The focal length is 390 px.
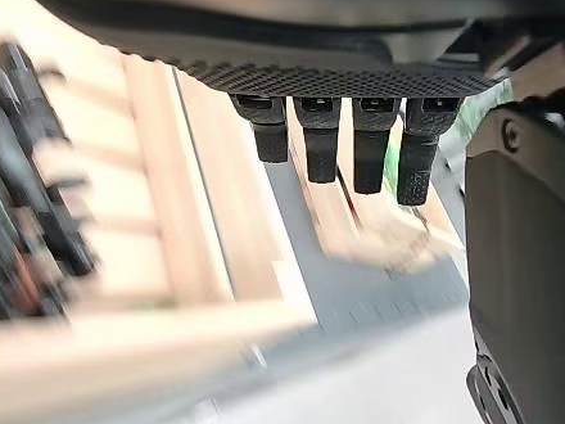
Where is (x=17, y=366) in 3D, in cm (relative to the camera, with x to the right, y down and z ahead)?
(-11.0, 6.5, 18.2)

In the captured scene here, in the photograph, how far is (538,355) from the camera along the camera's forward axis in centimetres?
6.7

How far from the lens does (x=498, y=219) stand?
0.071 meters

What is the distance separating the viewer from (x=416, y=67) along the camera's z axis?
62mm

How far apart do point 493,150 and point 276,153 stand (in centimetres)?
11.3

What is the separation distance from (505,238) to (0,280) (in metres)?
0.273

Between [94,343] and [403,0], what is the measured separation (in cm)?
20.8

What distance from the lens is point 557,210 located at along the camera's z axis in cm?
5.3

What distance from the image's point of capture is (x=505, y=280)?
73 millimetres

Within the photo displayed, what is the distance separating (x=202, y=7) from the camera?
0.052 meters

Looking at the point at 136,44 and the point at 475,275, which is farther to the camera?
the point at 475,275

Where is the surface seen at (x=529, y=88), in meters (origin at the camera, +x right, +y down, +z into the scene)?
(0.039, -0.020, 0.057)

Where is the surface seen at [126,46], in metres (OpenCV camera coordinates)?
(-0.023, -0.025, 0.063)

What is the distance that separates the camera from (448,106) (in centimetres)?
11.1

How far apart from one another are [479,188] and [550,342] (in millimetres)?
31

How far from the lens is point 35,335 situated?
187mm

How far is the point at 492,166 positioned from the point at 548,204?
0.016 meters

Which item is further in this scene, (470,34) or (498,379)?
(498,379)

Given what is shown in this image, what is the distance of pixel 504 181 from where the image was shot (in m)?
0.066

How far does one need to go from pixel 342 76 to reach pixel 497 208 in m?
0.039
